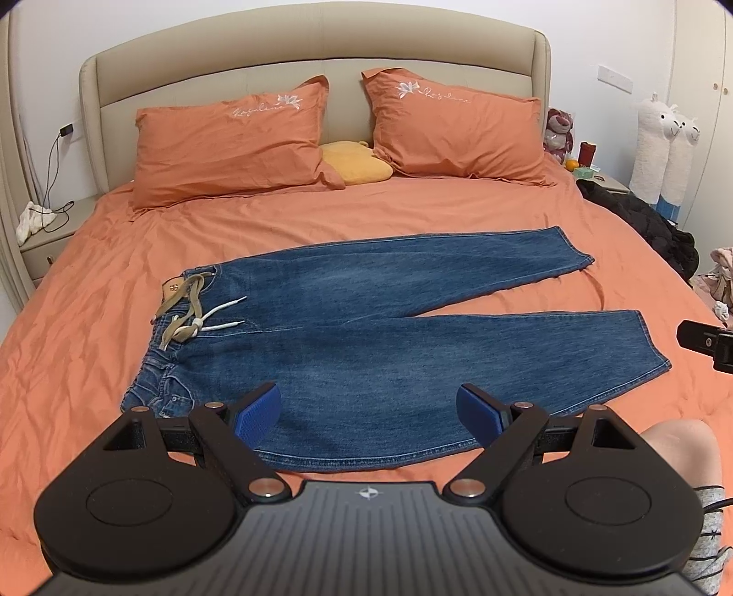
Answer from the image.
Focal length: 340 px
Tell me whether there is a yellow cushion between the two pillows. Yes, a yellow cushion sits between the two pillows.
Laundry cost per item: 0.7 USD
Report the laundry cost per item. The laundry cost is 0.7 USD per item.
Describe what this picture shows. A pair of blue jeans lies folded lengthwise on a bed with orange bedding, with a black gripper in the foreground and pillows against a beige headboard.
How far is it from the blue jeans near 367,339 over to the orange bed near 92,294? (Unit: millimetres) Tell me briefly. About 628 millimeters apart.
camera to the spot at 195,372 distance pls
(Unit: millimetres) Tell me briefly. About 483 millimeters from the camera.
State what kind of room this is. It is a bedroom.
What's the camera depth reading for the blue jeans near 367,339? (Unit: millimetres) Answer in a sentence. The depth is 548 millimeters.
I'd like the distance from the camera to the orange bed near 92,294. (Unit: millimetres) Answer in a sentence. I'd estimate 591 millimeters.
